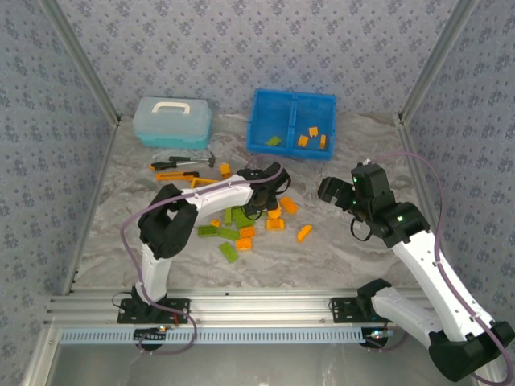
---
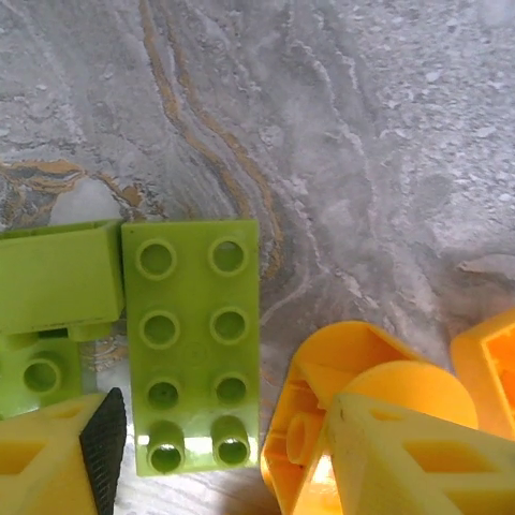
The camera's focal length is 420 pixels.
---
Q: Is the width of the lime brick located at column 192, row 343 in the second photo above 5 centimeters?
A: nope
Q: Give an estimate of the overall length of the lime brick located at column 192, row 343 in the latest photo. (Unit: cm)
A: around 6 centimeters
